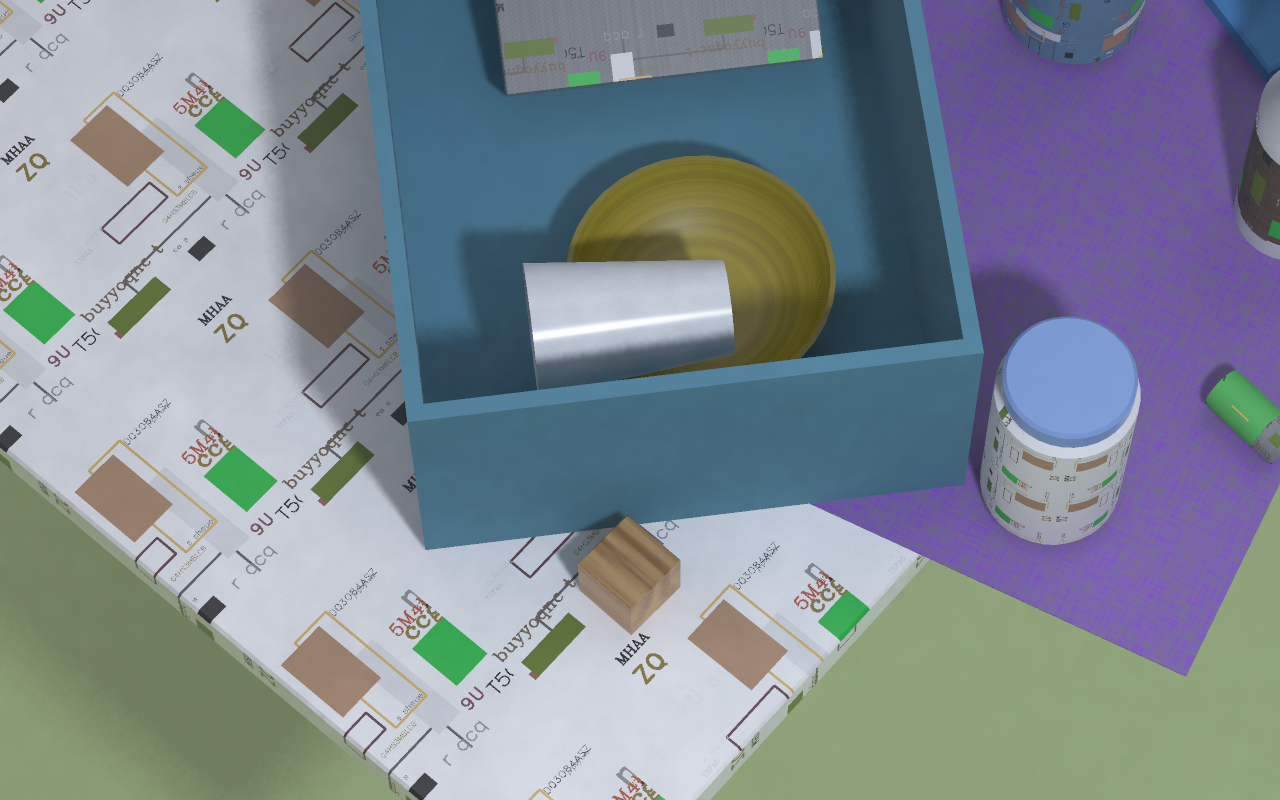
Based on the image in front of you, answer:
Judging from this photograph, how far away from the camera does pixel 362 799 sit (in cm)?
318.2

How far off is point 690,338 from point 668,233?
13.4cm

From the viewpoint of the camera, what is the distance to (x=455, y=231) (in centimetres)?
242.8

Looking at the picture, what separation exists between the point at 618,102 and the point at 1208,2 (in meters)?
0.349

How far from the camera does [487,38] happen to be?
248.1cm

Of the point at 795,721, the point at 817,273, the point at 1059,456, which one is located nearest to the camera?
the point at 1059,456

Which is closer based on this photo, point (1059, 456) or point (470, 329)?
point (1059, 456)

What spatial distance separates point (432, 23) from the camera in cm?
248.5

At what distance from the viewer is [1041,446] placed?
223.5cm

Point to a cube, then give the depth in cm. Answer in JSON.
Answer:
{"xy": [629, 574], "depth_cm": 230.0}

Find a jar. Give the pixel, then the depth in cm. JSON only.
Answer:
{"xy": [1059, 430], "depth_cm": 222.0}

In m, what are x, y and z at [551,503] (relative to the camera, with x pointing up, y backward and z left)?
(-0.056, -2.313, 0.048)

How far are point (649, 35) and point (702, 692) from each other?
38.5 centimetres

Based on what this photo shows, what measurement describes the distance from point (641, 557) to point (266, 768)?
3.119 ft

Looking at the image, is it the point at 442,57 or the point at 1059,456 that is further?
the point at 442,57

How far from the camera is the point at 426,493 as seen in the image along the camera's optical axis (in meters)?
2.280

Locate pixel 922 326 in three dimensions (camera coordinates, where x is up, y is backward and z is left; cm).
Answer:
(4.1, -239.1, -15.8)

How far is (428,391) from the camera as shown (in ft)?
7.828

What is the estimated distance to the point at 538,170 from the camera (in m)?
2.444
